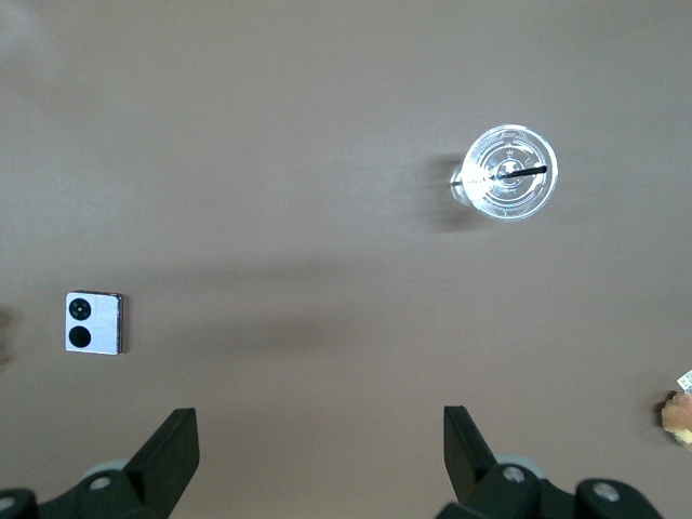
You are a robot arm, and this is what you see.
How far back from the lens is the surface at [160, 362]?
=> ~60.0 centimetres
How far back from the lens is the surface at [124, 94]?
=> ~56.4 centimetres
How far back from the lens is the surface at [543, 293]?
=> ~57.2 centimetres
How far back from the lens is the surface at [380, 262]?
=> ~57.5 centimetres
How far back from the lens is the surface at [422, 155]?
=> ~55.9 centimetres
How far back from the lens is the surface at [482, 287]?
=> ~57.4 centimetres
